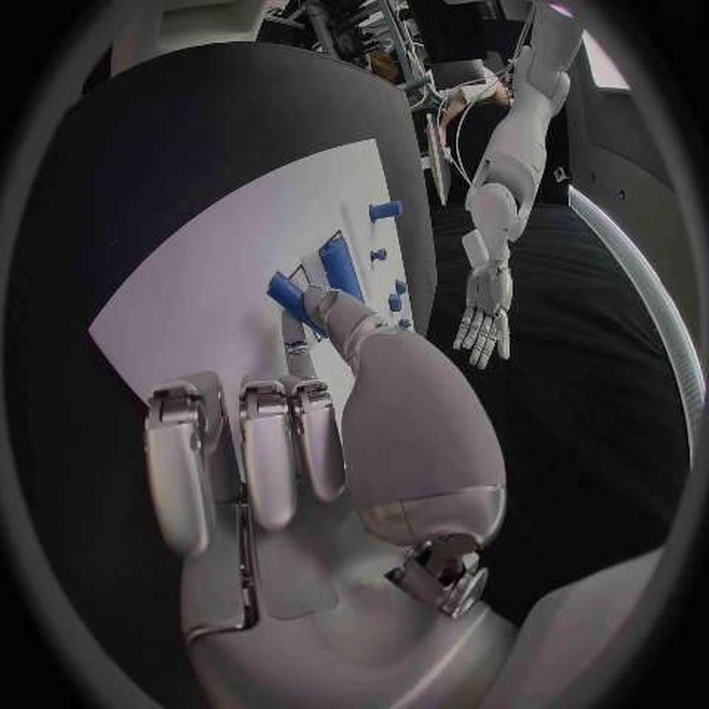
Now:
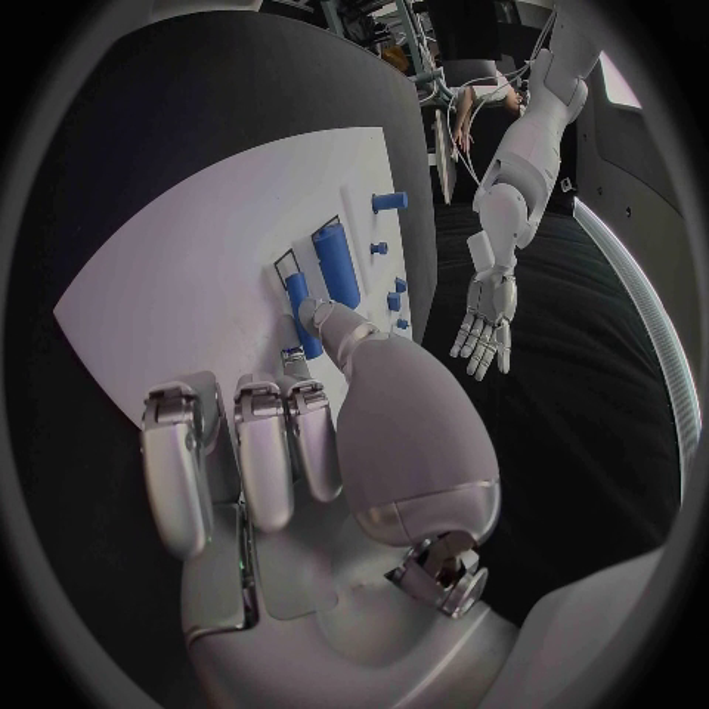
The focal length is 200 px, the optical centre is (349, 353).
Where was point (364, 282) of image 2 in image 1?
[366, 287]
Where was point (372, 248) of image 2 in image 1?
[372, 256]
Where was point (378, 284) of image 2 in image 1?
[380, 288]
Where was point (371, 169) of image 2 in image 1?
[367, 181]
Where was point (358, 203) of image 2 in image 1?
[357, 215]
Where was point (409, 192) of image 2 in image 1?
[404, 200]
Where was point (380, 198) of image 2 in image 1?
[377, 208]
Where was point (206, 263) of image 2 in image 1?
[227, 279]
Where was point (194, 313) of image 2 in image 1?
[219, 324]
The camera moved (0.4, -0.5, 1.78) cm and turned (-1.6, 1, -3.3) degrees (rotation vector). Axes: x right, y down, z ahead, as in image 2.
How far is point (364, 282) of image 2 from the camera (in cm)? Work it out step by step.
Match in image 1: (366, 287)
Lens distortion: too large to triangulate
Estimated depth ≈ 23.8 cm
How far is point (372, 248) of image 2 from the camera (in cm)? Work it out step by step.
Match in image 1: (372, 256)
Lens distortion: too large to triangulate
Estimated depth ≈ 24.0 cm
